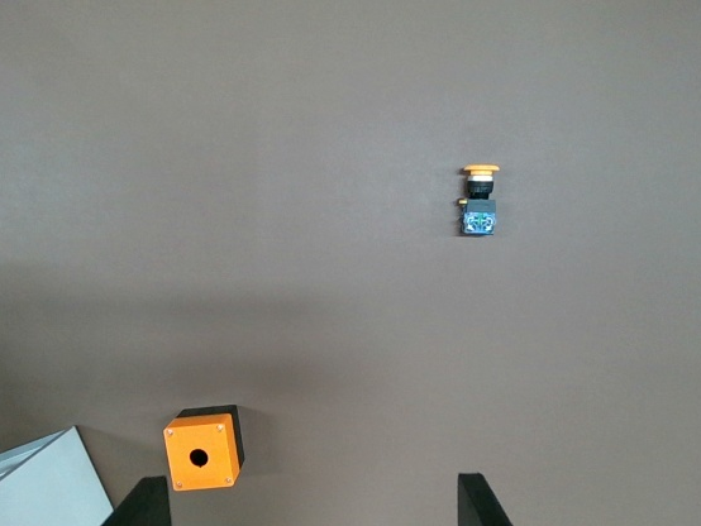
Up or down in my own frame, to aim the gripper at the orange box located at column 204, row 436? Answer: Shift down.
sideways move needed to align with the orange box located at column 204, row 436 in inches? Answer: Close to 6 inches to the left.
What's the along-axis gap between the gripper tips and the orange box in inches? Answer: 15 inches.
